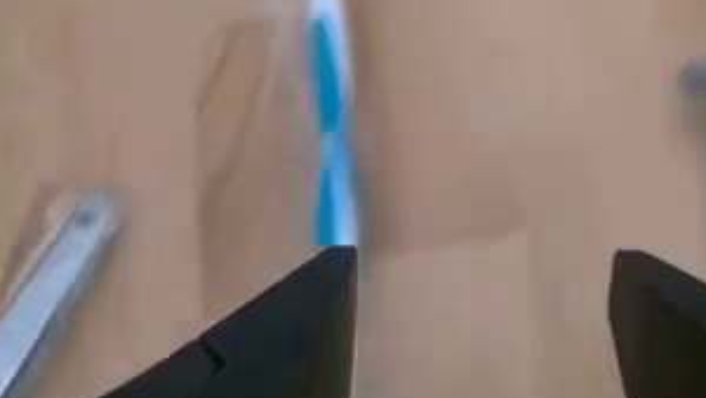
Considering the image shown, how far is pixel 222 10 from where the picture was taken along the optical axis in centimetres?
24.2

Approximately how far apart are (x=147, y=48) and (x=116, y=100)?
19mm

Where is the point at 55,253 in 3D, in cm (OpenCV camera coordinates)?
(-8.7, 1.5, 23.5)

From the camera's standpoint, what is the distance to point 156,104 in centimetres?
24.2

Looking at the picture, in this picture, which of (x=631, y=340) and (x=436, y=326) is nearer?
(x=631, y=340)

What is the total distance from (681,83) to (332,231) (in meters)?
0.102

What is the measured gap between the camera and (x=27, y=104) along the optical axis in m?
0.256

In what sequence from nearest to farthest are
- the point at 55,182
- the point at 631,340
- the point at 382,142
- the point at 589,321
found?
1. the point at 631,340
2. the point at 589,321
3. the point at 382,142
4. the point at 55,182

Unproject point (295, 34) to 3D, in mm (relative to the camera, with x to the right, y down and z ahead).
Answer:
(-17, -50, 232)

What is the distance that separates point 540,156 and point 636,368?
0.384ft

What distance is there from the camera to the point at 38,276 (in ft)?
0.767

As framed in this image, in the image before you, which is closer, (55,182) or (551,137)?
(551,137)

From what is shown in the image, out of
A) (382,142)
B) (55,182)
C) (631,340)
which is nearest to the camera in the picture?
(631,340)

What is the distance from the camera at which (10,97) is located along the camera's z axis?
25.9 cm

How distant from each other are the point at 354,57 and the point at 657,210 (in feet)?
0.316

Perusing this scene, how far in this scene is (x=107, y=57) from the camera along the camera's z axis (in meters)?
0.251

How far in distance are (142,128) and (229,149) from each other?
0.031 metres

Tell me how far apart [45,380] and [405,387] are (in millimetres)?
107

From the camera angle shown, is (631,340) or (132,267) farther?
(132,267)

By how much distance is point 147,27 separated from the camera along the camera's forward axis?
0.816ft

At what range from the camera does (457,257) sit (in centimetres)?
20.5

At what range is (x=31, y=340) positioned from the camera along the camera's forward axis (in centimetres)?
22.7

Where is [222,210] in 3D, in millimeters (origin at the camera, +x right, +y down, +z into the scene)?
(-37, 3, 229)
